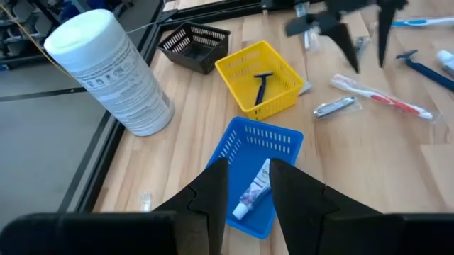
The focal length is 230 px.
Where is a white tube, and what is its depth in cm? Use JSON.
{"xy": [259, 188], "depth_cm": 33.1}
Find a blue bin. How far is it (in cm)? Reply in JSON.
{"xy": [256, 141], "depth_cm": 38.4}
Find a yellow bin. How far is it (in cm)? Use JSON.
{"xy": [257, 59], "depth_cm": 47.5}
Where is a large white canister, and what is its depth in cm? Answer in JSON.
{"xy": [90, 46], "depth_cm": 31.0}
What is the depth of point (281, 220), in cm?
9.0
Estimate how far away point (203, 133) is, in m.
0.439
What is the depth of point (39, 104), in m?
2.133
